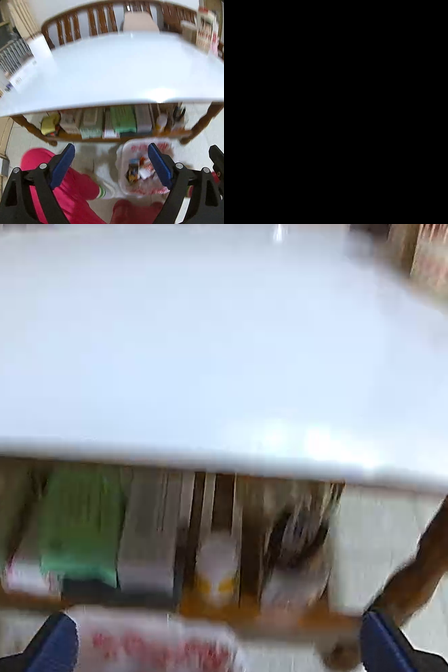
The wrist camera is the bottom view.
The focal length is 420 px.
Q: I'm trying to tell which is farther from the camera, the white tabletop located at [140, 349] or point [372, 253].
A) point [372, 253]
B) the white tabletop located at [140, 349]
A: A
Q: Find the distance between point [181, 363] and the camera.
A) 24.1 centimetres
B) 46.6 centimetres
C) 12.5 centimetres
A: A
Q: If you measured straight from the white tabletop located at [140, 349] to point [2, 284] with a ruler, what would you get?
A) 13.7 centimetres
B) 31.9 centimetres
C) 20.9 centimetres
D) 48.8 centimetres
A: C
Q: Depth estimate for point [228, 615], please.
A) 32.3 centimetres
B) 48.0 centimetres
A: B
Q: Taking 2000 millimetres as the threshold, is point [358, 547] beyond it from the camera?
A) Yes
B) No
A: B
